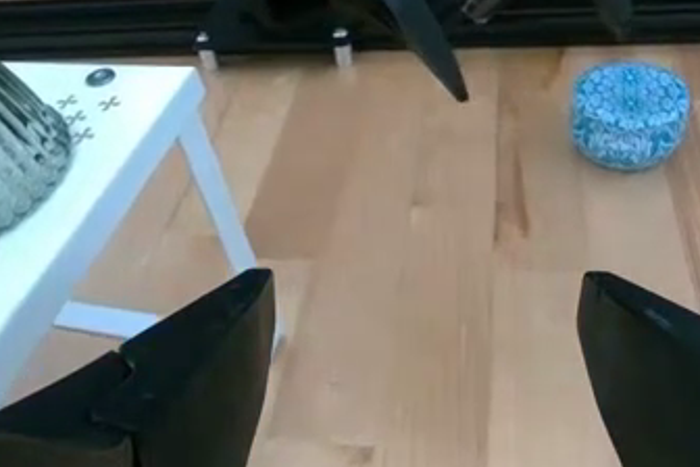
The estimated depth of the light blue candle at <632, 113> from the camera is 36.3 cm.
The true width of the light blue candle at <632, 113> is 6.0 cm.
